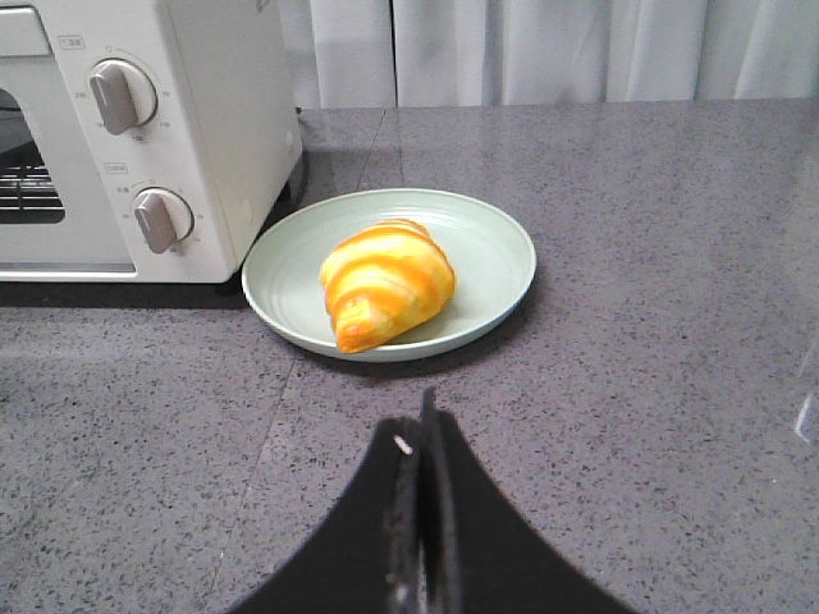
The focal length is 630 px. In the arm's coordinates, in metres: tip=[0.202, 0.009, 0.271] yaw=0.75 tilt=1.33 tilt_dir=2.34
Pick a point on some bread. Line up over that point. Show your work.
Bread: at (385, 285)
Where the gripper would land: below the image
Offset right in the image ≈ -0.022 m
Offset up in the image ≈ 0.212 m
Image right, in the arm's axes = (cos(yaw), sin(yaw)) = (cos(0.75), sin(0.75)) = (0.732, 0.682)
Image up, in the arm's axes = (-sin(yaw), cos(yaw)) = (-0.682, 0.732)
Move = offset right × image right + offset up × image up = -0.022 × (0.732, 0.682) + 0.212 × (-0.682, 0.732) = (-0.161, 0.140) m
New position = tip + move = (0.202, 0.009) + (-0.161, 0.140) = (0.041, 0.149) m
Length of the move = √((-0.161)² + 0.140²) = 0.213 m
Lined up before the move (within 0.02 m)? 0.213 ≥ 0.02, so no
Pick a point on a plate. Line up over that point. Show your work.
Plate: at (493, 244)
Where the gripper would land: below the image
Offset right in the image ≈ 0.048 m
Offset up in the image ≈ 0.316 m
Image right, in the arm's axes = (cos(yaw), sin(yaw)) = (cos(0.75), sin(0.75)) = (0.732, 0.682)
Image up, in the arm's axes = (-sin(yaw), cos(yaw)) = (-0.682, 0.732)
Move = offset right × image right + offset up × image up = 0.048 × (0.732, 0.682) + 0.316 × (-0.682, 0.732) = (-0.180, 0.264) m
New position = tip + move = (0.202, 0.009) + (-0.180, 0.264) = (0.022, 0.273) m
Length of the move = √((-0.180)² + 0.264²) = 0.320 m
Lined up before the move (within 0.02 m)? 0.320 ≥ 0.02, so no
